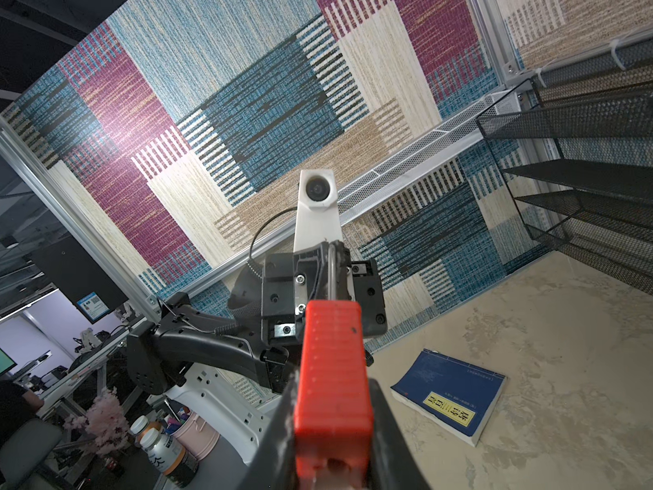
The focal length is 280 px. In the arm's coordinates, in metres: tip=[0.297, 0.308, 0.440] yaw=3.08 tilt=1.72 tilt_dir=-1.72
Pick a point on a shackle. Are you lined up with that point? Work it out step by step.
Shackle: at (330, 276)
Spot straight below the gripper: (329, 399)
Error right in the picture ≈ 0.007 m
Error up in the picture ≈ 0.071 m
Picture right, in the arm's axes = (cos(yaw), sin(yaw)) = (cos(3.08), sin(3.08)) = (-0.998, 0.062)
Picture up, in the arm's axes = (-sin(yaw), cos(yaw)) = (-0.062, -0.998)
Move = error right × picture right + error up × picture up = 0.007 × (-0.998, 0.062) + 0.071 × (-0.062, -0.998) = (-0.011, -0.070) m
New position = tip + move = (0.297, 0.308) + (-0.011, -0.070) = (0.286, 0.238) m
Distance to move = √((-0.011)² + (-0.070)²) = 0.071 m
Lined up (within 0.02 m)? 0.071 ≥ 0.02, so no
